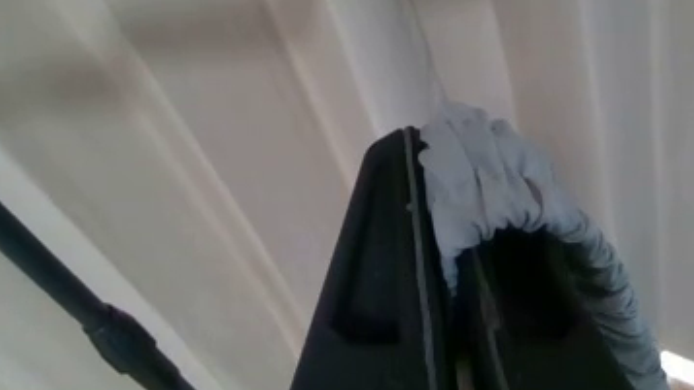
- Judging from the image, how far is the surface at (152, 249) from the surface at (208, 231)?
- 6.7 cm.
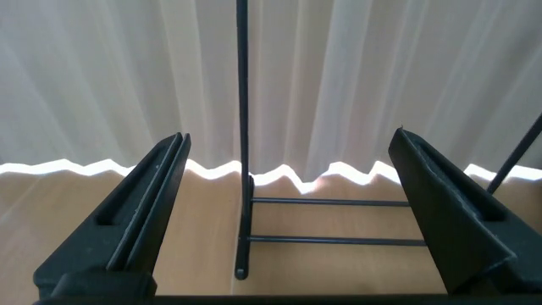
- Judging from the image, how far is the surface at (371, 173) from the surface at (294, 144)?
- 35.9 cm.
